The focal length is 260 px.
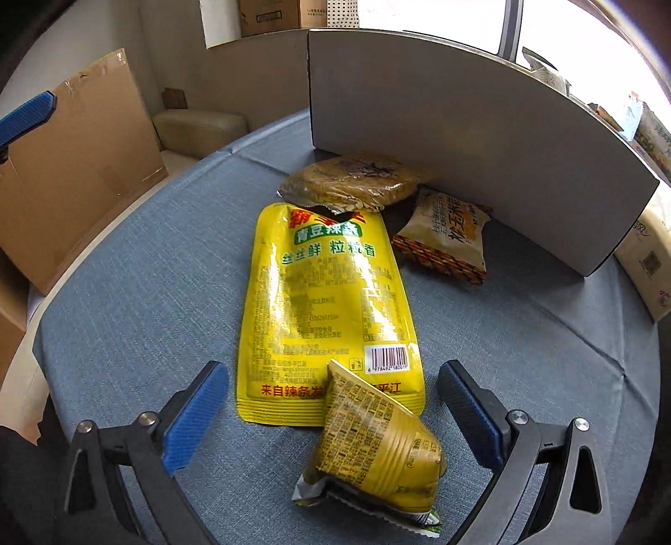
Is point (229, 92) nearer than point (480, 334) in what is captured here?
No

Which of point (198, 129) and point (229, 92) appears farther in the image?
point (198, 129)

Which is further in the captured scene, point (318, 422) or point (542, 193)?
point (542, 193)

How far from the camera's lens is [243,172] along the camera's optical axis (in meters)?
0.206

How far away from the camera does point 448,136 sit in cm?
14.6

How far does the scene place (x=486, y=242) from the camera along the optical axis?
0.158 meters

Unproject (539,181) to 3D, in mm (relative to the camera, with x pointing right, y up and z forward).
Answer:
(147, 76, 125)

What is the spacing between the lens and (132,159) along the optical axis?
52.1 centimetres

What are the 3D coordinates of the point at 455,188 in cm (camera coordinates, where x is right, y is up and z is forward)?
(9.9, 8.0, 17.6)

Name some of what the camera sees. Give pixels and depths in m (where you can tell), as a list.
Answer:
- yellow pouch (327, 310): 0.115 m
- flat cardboard sheet (76, 168)
- small gold packet (378, 449): 0.069 m

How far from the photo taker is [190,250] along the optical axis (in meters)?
0.158

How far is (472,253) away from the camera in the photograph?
0.432 feet

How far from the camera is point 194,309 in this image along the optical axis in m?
0.134

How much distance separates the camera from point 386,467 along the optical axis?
6.5 centimetres

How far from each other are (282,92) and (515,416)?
67.2 cm

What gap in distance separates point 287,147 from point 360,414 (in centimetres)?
24.2

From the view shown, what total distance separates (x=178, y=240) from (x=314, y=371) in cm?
14.0

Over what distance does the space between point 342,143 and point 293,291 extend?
0.157 metres
